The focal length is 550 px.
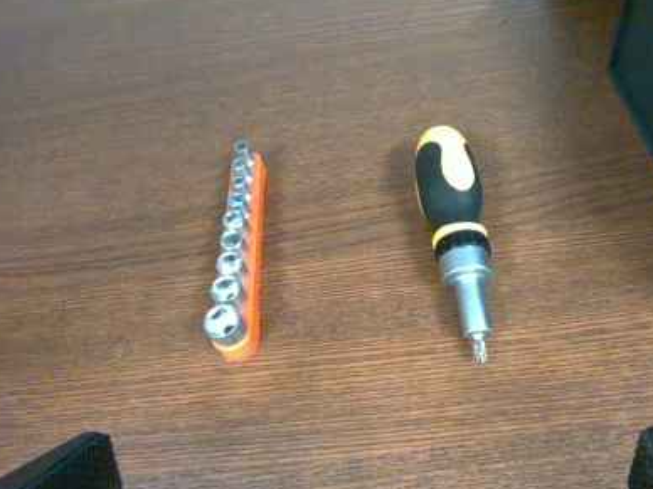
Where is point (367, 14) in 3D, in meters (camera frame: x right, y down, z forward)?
(0.030, -0.162, 0.389)

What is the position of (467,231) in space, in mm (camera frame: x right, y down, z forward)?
(61, -6, 231)

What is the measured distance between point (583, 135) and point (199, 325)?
21.9 centimetres

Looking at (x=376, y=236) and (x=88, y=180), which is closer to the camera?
(x=376, y=236)

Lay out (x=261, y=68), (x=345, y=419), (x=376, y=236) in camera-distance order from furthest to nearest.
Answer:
(x=261, y=68)
(x=376, y=236)
(x=345, y=419)

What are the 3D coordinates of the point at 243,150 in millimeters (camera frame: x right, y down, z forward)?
(-44, -50, 299)

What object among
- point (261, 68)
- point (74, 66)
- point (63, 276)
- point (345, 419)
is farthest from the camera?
point (74, 66)

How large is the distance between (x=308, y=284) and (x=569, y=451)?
0.132 m

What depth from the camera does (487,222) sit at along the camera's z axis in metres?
0.261

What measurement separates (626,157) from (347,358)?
0.176 meters

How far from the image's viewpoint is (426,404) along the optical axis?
214 mm

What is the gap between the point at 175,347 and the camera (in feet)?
0.833

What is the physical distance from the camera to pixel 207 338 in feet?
0.832

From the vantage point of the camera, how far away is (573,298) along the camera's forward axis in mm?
227

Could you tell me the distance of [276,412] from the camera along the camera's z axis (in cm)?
22.5

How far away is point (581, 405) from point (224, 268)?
0.525 feet

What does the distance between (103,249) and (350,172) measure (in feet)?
0.450

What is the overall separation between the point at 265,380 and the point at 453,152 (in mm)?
133

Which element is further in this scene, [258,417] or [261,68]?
[261,68]

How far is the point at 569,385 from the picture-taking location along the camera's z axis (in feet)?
0.673

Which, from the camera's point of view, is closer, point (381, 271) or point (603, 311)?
point (603, 311)

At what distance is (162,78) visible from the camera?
0.388 meters

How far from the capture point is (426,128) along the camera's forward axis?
1.013ft
